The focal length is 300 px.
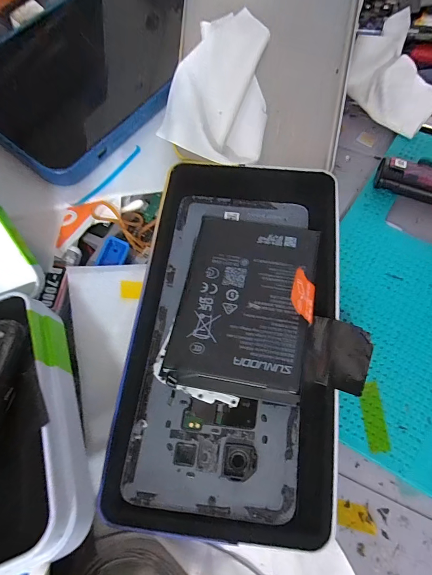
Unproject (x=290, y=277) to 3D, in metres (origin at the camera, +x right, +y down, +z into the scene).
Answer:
(0.038, -0.002, 0.152)

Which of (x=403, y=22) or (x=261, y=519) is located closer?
(x=261, y=519)

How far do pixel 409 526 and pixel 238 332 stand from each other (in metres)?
0.114

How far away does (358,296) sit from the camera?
161 mm

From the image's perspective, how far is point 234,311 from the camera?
145mm

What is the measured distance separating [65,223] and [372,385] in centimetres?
18.4

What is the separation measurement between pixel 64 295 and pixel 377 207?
0.601 feet

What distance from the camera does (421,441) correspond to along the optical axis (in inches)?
4.86

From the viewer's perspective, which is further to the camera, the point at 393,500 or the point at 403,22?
the point at 403,22

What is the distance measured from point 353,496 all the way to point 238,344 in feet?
0.284

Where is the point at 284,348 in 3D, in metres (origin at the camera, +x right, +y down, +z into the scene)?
(0.032, 0.030, 0.134)

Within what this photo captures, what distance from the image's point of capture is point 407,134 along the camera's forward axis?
20.9cm

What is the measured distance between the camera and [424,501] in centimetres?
11.5

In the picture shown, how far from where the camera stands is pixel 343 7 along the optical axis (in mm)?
217

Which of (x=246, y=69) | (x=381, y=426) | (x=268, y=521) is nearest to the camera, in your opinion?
(x=268, y=521)

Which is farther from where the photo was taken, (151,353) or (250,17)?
(250,17)

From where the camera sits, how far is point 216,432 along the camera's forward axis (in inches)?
4.93

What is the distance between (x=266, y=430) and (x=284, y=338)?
42 mm

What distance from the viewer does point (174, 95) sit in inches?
7.75

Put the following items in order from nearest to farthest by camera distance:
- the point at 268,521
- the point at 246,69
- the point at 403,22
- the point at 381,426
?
the point at 268,521
the point at 381,426
the point at 246,69
the point at 403,22

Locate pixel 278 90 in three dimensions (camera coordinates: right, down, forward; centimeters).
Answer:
(4.0, -11.5, 20.7)

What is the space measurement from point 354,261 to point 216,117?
11.6cm

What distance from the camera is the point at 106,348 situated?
0.512 ft
